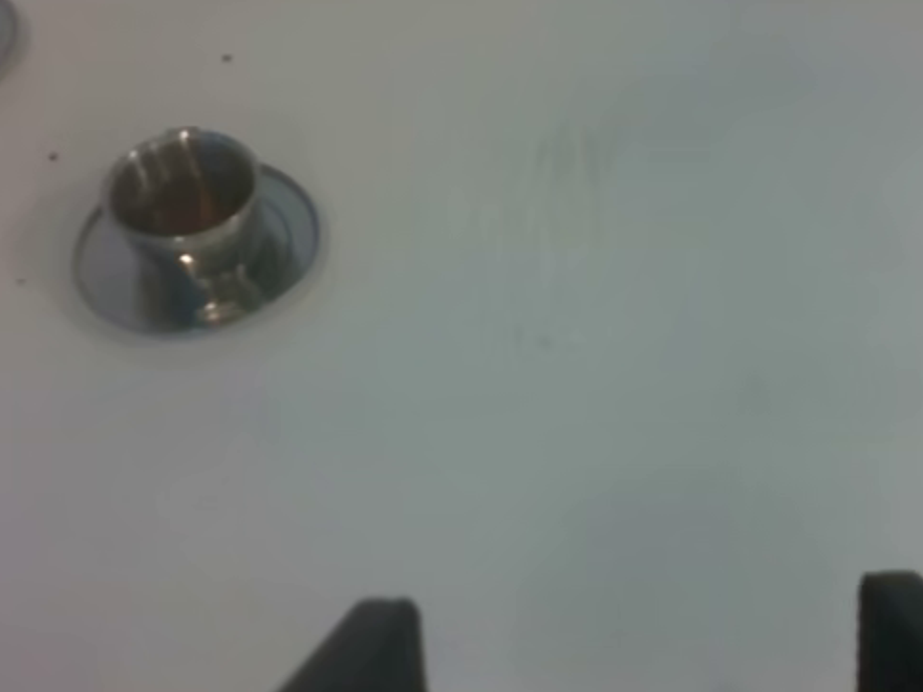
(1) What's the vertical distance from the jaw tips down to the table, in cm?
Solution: 24.9 cm.
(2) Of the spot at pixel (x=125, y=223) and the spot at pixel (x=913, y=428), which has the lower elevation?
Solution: The spot at pixel (x=913, y=428).
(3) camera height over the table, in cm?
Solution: 36.3 cm.
